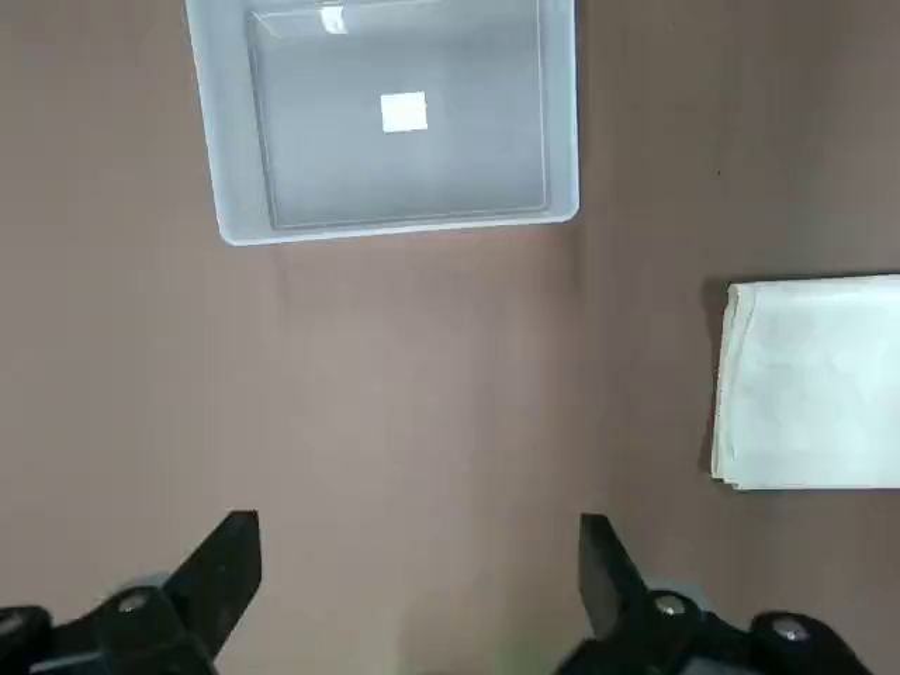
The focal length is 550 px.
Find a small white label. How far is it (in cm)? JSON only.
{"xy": [404, 111], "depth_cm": 56.0}
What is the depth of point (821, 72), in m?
0.537
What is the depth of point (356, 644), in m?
0.691
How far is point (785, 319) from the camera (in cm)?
58.0
